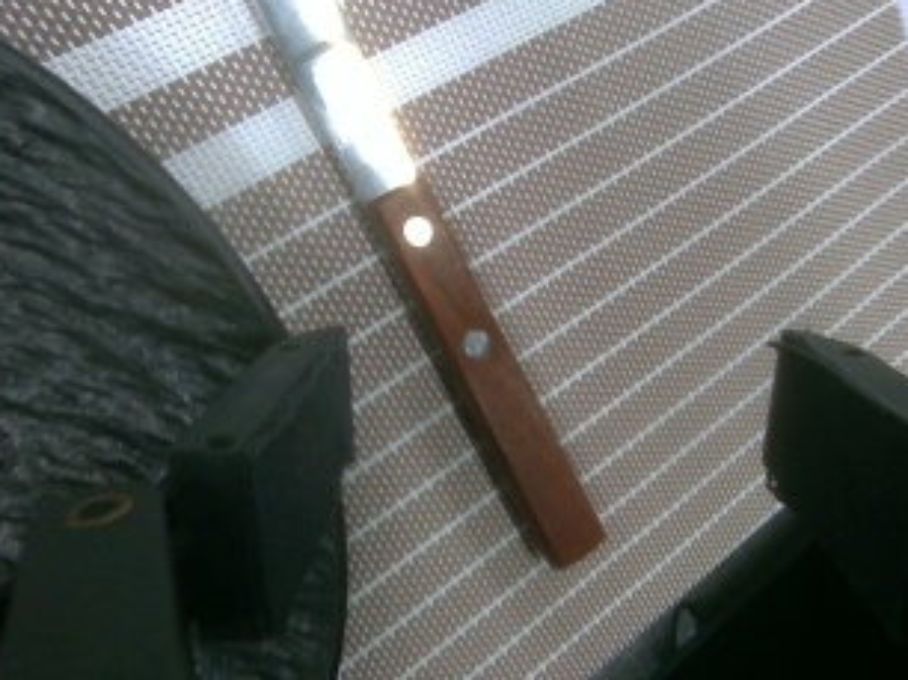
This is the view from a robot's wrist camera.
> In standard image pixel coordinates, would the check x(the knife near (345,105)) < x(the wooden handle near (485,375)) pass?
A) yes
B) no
A
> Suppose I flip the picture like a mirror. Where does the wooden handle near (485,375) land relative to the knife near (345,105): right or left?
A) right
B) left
B
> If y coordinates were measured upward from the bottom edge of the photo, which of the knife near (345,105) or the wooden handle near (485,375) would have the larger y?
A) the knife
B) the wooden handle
A
